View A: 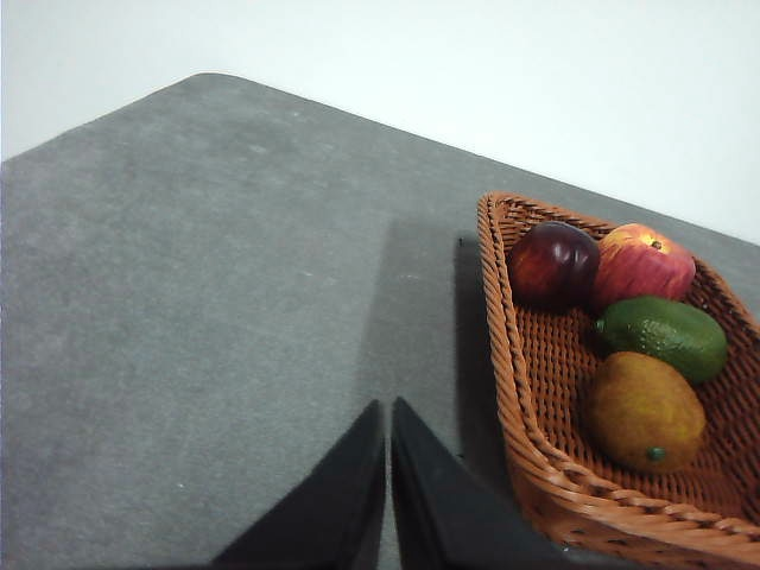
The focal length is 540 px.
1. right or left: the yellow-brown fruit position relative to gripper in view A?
Right
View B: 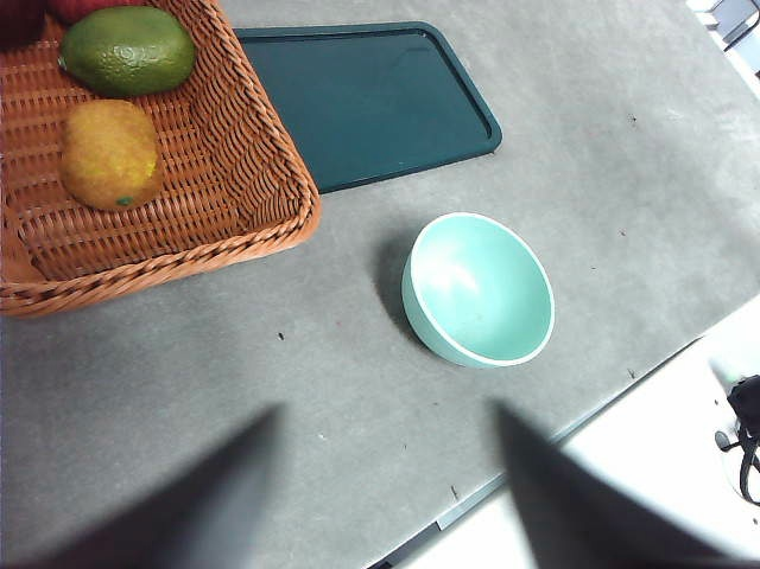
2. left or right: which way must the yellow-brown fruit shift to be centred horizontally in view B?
Right
